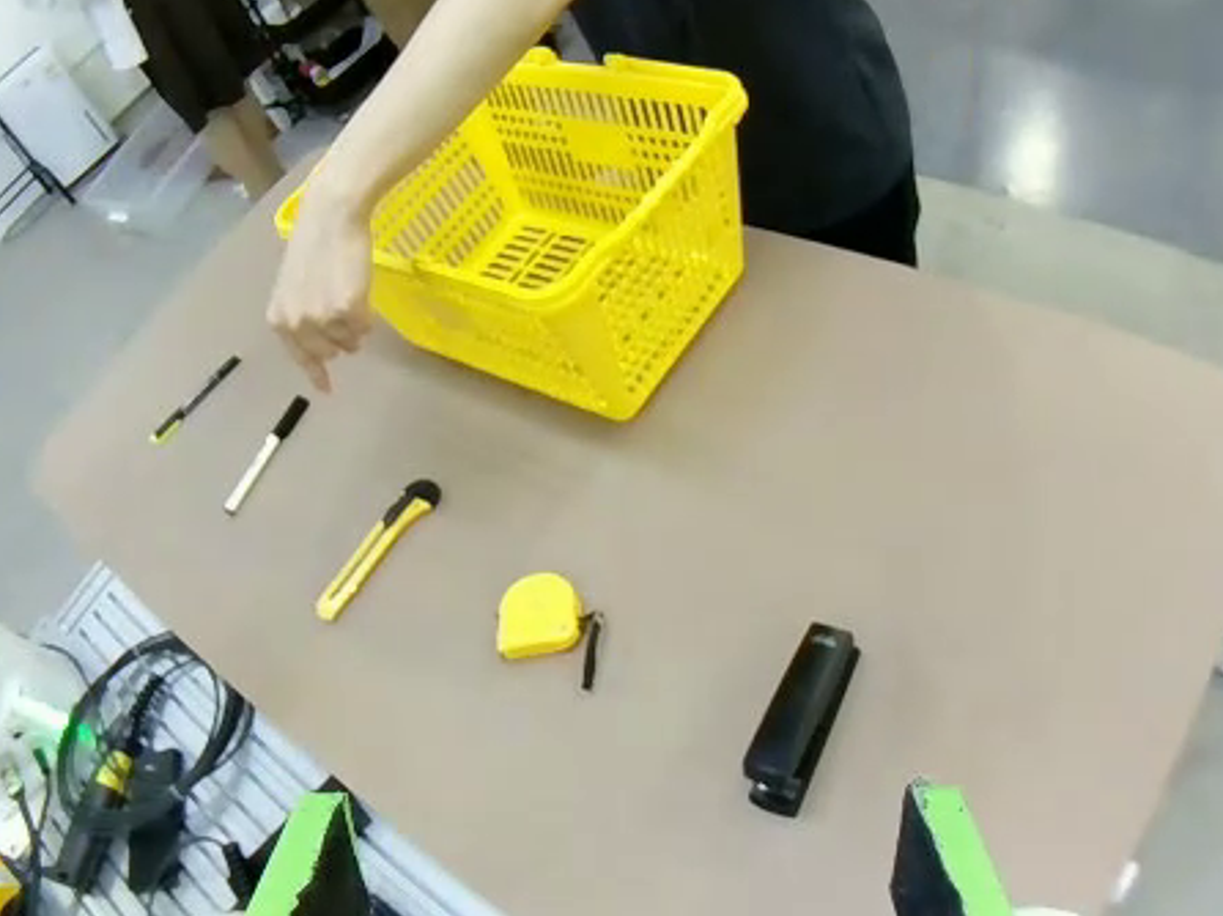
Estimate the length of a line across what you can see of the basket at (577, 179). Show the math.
True size ≈ 28.7 cm
Opposite edges: (507, 380), (627, 59)
Size in pixels = √((627 - 507)² + (380 - 59)²) = 343 px
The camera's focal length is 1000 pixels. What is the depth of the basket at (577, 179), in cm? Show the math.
Depth = focal length × true size / size in pixels = 1000 × 28.7 / 343 = 83.7 cm
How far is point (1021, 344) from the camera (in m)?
0.72
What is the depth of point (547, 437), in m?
0.82
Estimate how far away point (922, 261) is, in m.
2.05
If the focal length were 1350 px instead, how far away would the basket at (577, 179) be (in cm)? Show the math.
Depth = focal length × true size / size in pixels = 1350 × 28.7 / 343 = 113.0 cm
